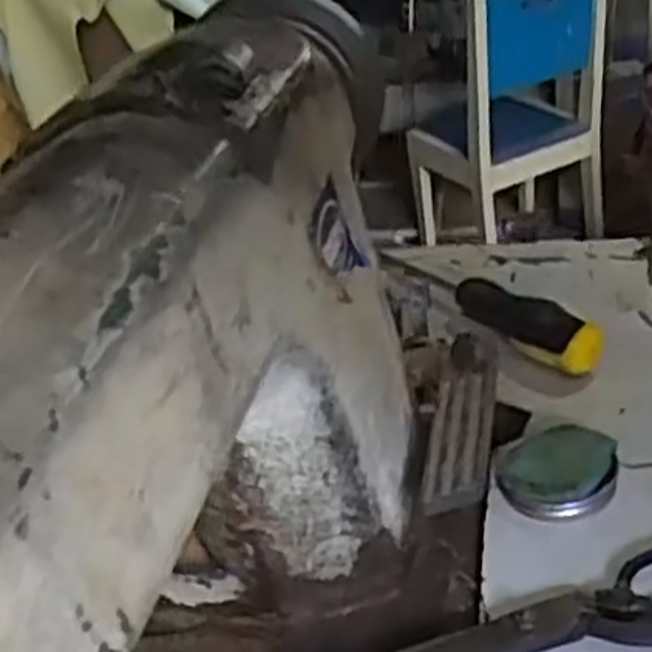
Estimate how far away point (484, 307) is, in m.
0.62
